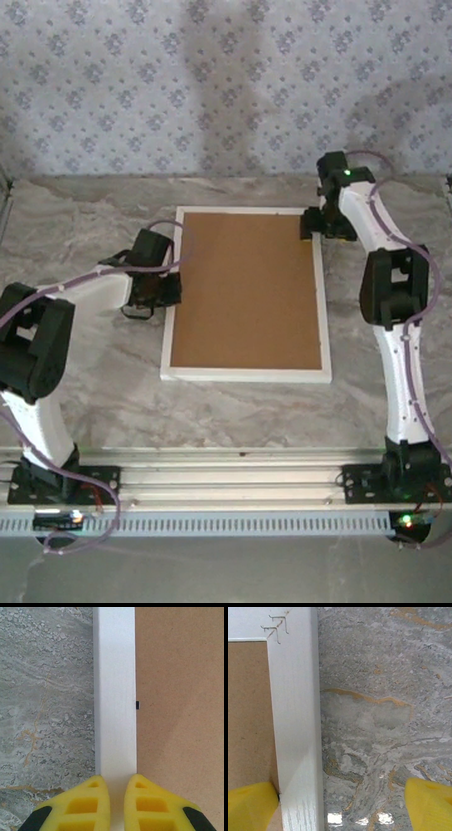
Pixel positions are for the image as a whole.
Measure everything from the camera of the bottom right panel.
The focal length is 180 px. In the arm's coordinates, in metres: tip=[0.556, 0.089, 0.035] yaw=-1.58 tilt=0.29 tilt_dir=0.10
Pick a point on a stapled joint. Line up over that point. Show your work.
Stapled joint: pixel (276, 628)
Going straight down, the gripper lands at: (338, 773)
Error right in the image ≈ -0.027 m
Error up in the image ≈ 0.079 m
Image right, in the arm's axes = (cos(yaw), sin(yaw)) = (cos(-1.58), sin(-1.58)) = (-0.009, -1.000)
Image up, in the arm's axes = (-sin(yaw), cos(yaw)) = (1.000, -0.009)
Move = error right · image right + error up · image up = -0.027 · (-0.009, -1.000) + 0.079 · (1.000, -0.009) = (0.079, 0.026) m
Target = tip + move = (0.556, 0.089) + (0.079, 0.026) = (0.635, 0.115) m
Distance to move = √(0.079² + 0.026²) = 0.083 m
Lined up before the move (within 0.02 m)? 0.083 ≥ 0.02, so no
